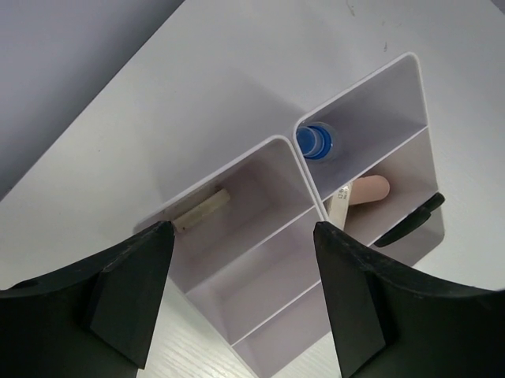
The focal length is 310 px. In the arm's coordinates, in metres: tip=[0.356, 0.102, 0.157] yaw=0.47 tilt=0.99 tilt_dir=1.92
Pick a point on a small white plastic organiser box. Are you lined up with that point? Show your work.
Small white plastic organiser box: pixel (267, 294)
Where the gripper would land if lowered straight down: (220, 224)
Offset right in the image ~ 0.031 m
Offset up in the image ~ -0.053 m
Image right, in the arm's axes = (cos(yaw), sin(yaw)) = (cos(0.47), sin(0.47)) = (0.892, 0.453)
Image up, in the arm's axes = (-sin(yaw), cos(yaw)) = (-0.453, 0.892)
Move = offset right * image right + offset up * image up = 0.031 * (0.892, 0.453) + (-0.053) * (-0.453, 0.892) = (0.052, -0.033) m
Target = tip + move = (0.356, 0.102) + (0.052, -0.033) = (0.408, 0.069) m
Length of the move = sqrt(0.052**2 + (-0.033)**2) = 0.062 m
Lined up (within 0.02 m)? 0.062 >= 0.02, so no
